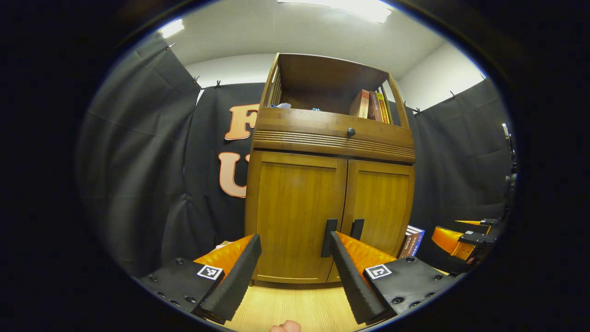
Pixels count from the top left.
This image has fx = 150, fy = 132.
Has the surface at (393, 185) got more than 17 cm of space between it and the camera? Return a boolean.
true
